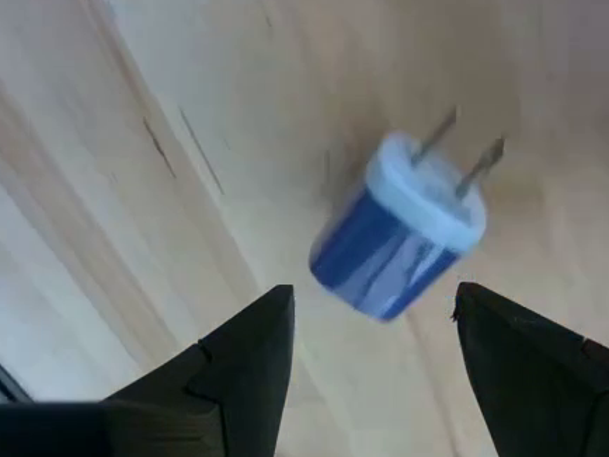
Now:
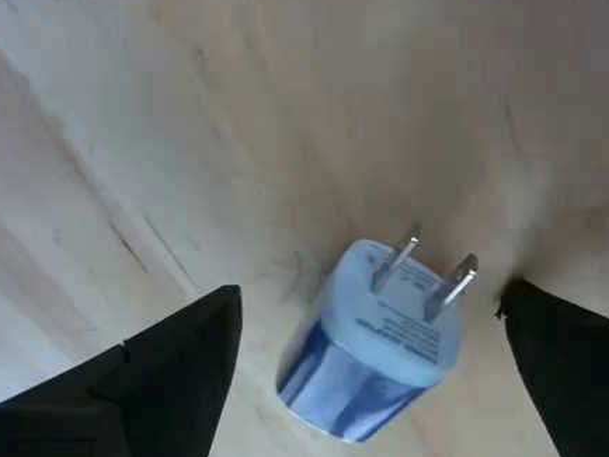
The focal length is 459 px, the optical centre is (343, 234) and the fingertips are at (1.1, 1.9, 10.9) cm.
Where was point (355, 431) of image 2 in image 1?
[384, 307]
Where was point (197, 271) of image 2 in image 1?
[222, 169]
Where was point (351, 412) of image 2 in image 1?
[383, 284]
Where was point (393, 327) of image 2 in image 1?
[433, 196]
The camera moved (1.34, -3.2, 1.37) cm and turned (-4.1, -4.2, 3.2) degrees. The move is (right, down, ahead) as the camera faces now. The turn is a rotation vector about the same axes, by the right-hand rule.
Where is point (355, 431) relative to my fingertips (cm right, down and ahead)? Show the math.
Match in image 1: (384, 307)
Lens distortion: small
Corrected for the turn = (384, 307) rotated by (4.1, 4.2, -3.2) degrees = (421, 271)
Parallax in y = 271 - 431 = -160 px
Pixels from centre = 271 - 234 = 37 px
Depth = (focal length * move down - pixels from centre * move ahead) / parallax = (459 * (-3.2) - 37 * 1.37) / (-160) = (-1468.8 - 50.69) / (-160) = -1519.49 / (-160) = 9.5 cm
Right of the camera = (x - centre x) * depth / focal length = (355 - 343) * 9.5 / 459 = 0.2 cm
Down from the camera = (y - centre y) * depth / focal length = (431 - 234) * 9.5 / 459 = 4.1 cm
Offset = (right, down, depth) - fingertips = (0.2, 4.1, 9.5) - (1.1, 1.9, 10.9) = (-0.9, 2.2, -1.4) cm
Would closing now pinch that exact spot? maybe
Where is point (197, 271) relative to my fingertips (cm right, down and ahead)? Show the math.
Match in image 1: (222, 169)
Lens distortion: small
Corrected for the turn = (222, 169) rotated by (4.1, 4.2, -3.2) degrees = (252, 142)
Parallax in y = 142 - 271 = -129 px
Pixels from centre = 142 - 234 = -92 px
Depth = (focal length * move down - pixels from centre * move ahead) / parallax = (459 * (-3.2) - (-92) * 1.37) / (-129) = (-1468.8 - (-126.04)) / (-129) = -1342.76 / (-129) = 10.4 cm
Right of the camera = (x - centre x) * depth / focal length = (197 - 343) * 10.4 / 459 = -3.3 cm
Down from the camera = (y - centre y) * depth / focal length = (271 - 234) * 10.4 / 459 = 0.8 cm
Offset = (right, down, depth) - fingertips = (-3.3, 0.8, 10.4) - (1.1, 1.9, 10.9) = (-4.4, -1.1, -0.5) cm
Would closing now pinch that exact spot? maybe
